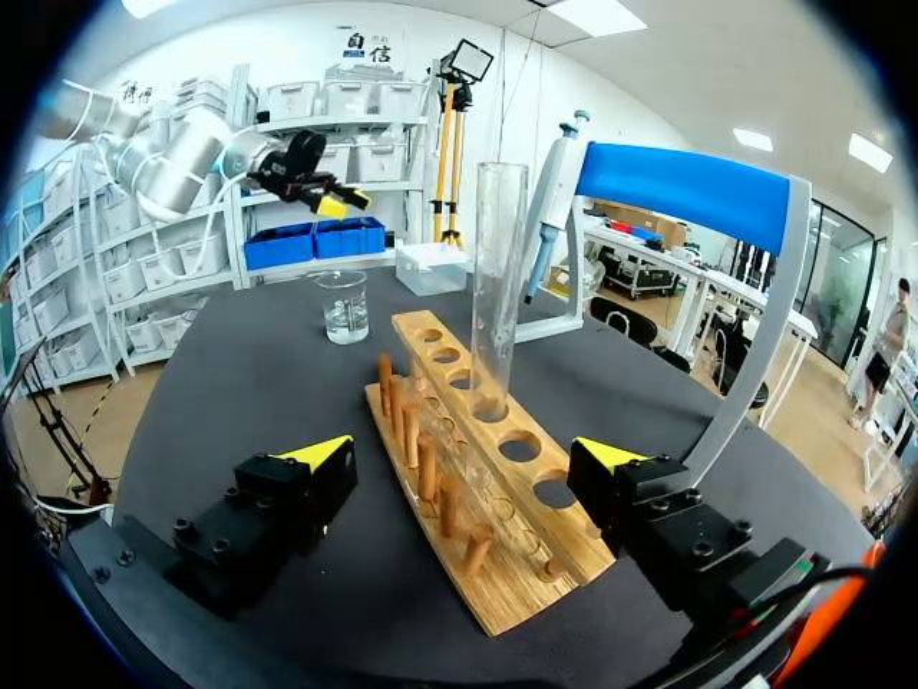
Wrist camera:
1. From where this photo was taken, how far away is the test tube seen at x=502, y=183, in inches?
I'd estimate 4.1 in.
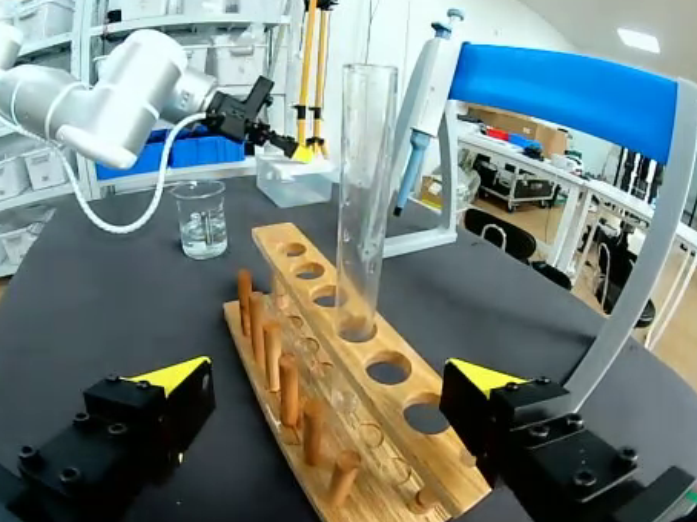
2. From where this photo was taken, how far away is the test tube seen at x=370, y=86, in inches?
I'd estimate 4.1 in.
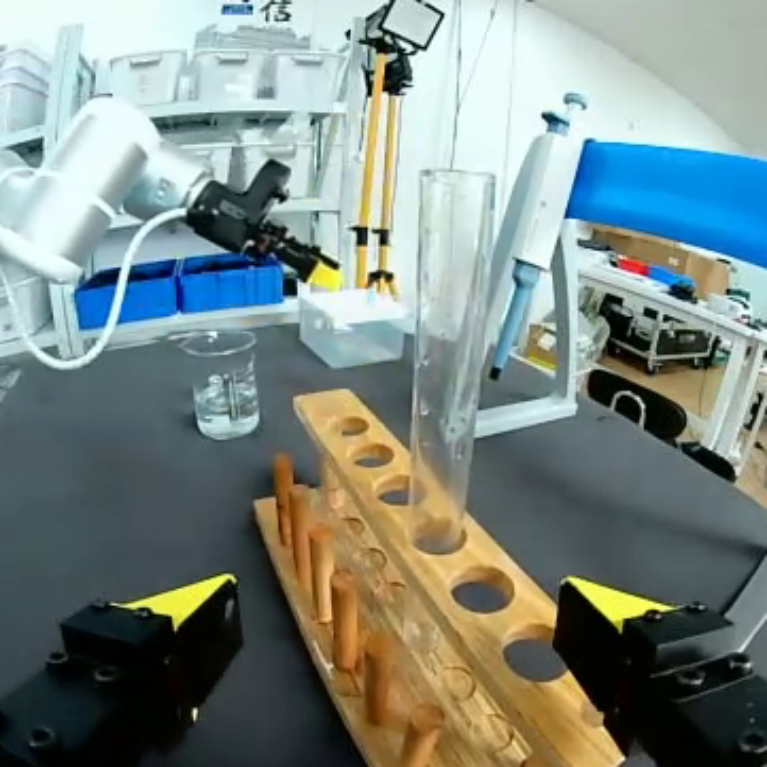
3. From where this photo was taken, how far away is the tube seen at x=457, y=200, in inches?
I'd estimate 4.1 in.
